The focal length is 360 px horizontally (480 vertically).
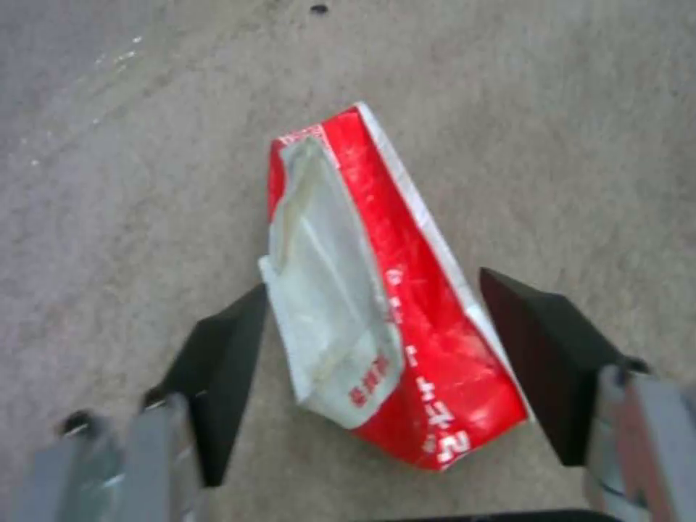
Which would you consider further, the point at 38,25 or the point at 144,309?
the point at 38,25

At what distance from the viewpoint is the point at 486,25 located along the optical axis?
9.71 inches

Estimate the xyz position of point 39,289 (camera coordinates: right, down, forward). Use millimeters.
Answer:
(-179, 14, 205)

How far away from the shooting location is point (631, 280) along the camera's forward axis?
194 mm

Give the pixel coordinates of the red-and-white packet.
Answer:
(406, 320)

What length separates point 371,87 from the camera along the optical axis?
0.773 ft

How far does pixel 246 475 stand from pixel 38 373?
0.405 ft

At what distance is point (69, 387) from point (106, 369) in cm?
2.0

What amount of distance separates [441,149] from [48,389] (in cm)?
24.4

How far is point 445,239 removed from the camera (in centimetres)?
20.5

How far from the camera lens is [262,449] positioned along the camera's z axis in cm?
17.8

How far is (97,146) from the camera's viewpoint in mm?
231

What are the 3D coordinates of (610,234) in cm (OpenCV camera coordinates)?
(15.0, -1.0, 20.2)

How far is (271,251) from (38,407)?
0.137 meters

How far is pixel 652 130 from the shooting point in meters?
0.220

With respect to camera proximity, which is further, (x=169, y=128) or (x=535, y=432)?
(x=169, y=128)

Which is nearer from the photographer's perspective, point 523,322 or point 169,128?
point 523,322

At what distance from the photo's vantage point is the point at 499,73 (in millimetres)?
235
